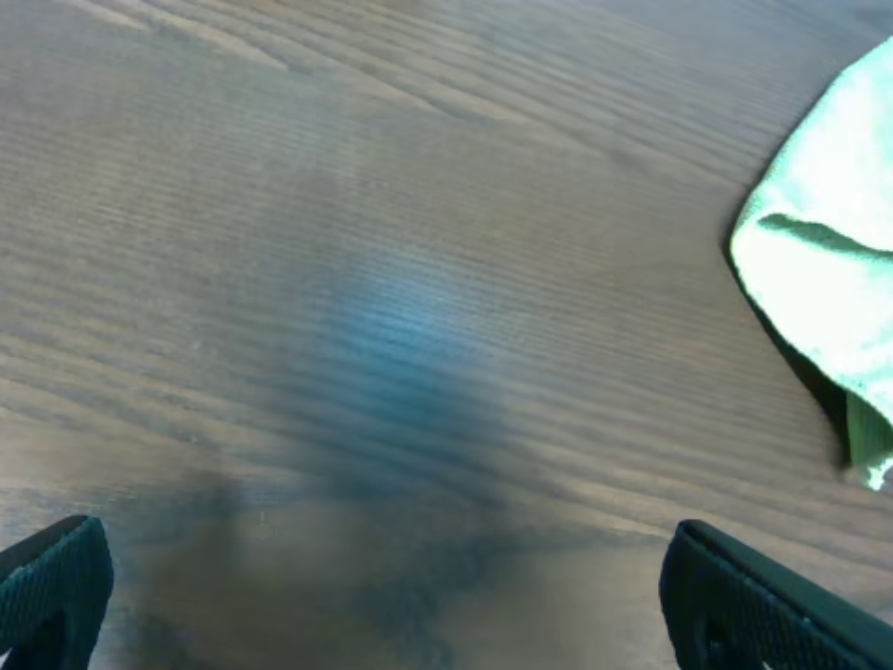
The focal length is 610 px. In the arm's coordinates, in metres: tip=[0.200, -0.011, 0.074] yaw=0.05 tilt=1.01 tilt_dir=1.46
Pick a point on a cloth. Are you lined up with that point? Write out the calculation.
Cloth: pixel (879, 296)
Going straight down, the gripper lands at: (298, 610)
Error right in the picture ≈ 0.269 m
Error up in the picture ≈ 0.145 m
Picture right, in the arm's axes = (cos(yaw), sin(yaw)) = (cos(0.05), sin(0.05)) = (0.999, 0.050)
Picture up, in the arm's axes = (-sin(yaw), cos(yaw)) = (-0.050, 0.999)
Move = error right × picture right + error up × picture up = 0.269 × (0.999, 0.050) + 0.145 × (-0.050, 0.999) = (0.261, 0.158) m
New position = tip + move = (0.200, -0.011) + (0.261, 0.158) = (0.461, 0.147) m
Length of the move = √(0.261² + 0.158²) = 0.305 m
Lined up (within 0.02 m)? 0.305 ≥ 0.02, so no
